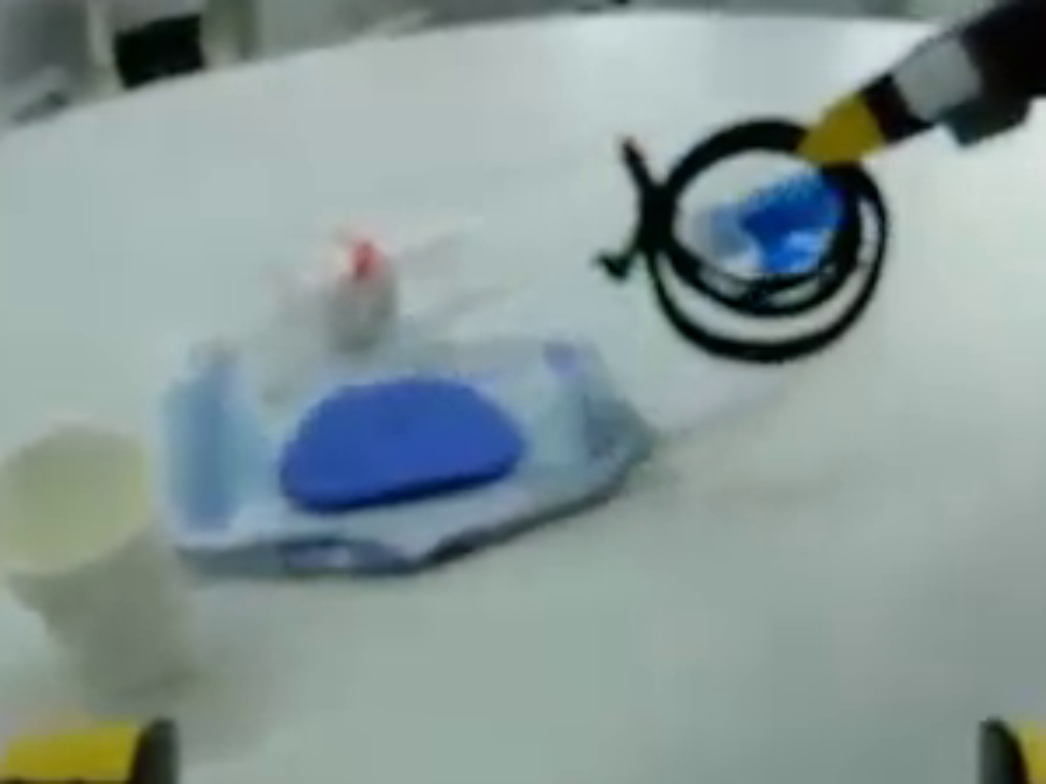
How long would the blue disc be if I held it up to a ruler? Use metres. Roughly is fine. 0.11m.
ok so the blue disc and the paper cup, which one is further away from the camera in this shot The blue disc.
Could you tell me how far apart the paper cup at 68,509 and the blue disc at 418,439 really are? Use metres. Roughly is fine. 0.16m.
